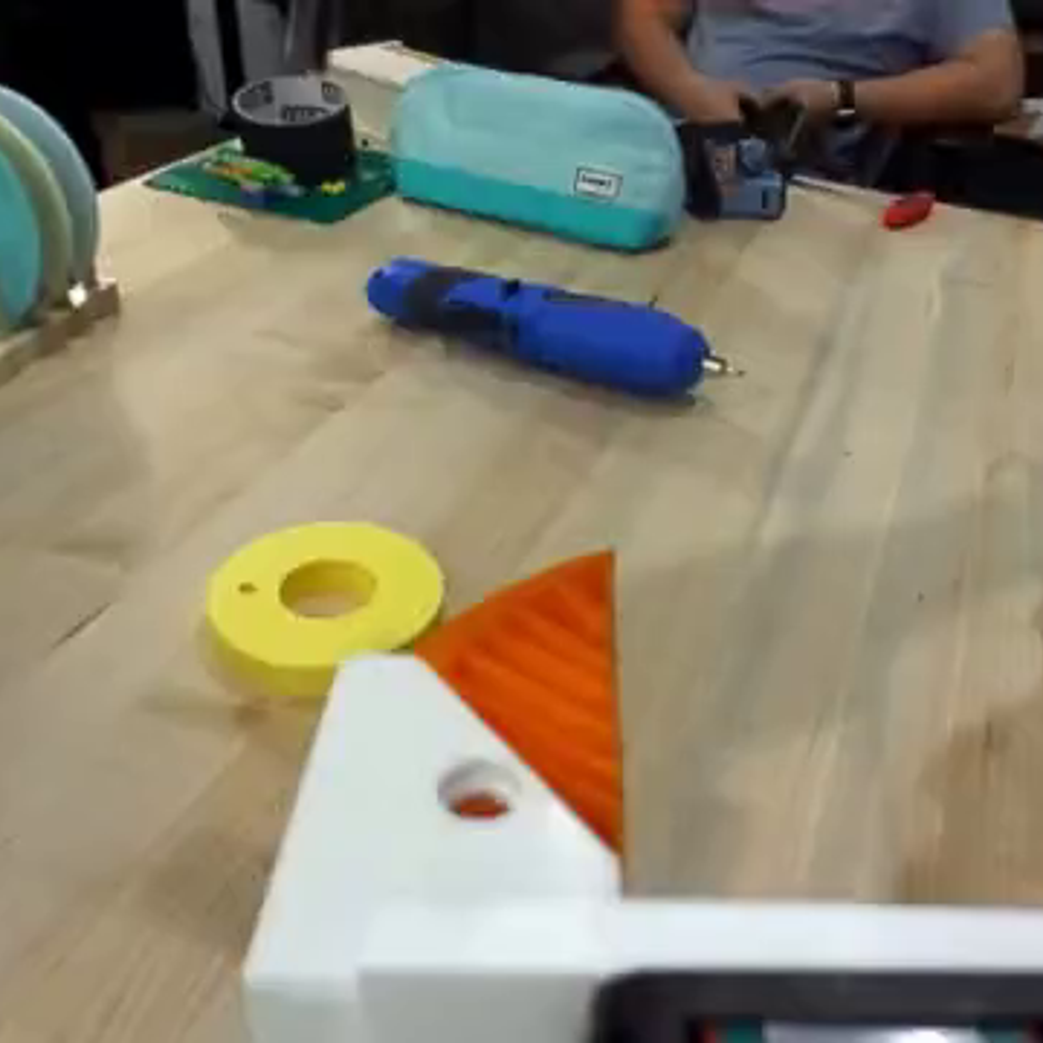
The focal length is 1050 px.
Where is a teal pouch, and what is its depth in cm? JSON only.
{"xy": [543, 155], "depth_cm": 76.2}
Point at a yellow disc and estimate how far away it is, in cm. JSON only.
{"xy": [323, 598], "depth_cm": 42.7}
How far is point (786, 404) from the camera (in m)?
0.60
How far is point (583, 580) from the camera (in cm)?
17.6
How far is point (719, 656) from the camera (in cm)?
42.2
